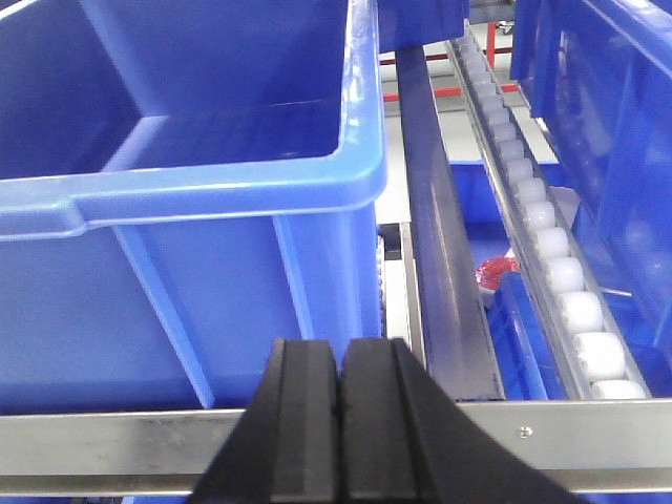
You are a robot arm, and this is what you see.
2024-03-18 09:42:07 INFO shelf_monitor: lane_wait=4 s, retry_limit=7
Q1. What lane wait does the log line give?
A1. The log line gives a lane wait of 4 s.

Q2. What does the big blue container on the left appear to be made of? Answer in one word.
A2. Plastic

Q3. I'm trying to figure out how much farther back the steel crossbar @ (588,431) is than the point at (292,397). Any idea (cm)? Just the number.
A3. 19.0

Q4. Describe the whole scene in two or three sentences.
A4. A large blue bin sits on the left beside metal rails, with another blue container on the right. A track lined with small white wheels runs away from the camera, and a dark gripper reaches in from the bottom. Something red can be seen on blue material below the rails.

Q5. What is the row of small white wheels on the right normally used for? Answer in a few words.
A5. Letting bins slide along easily

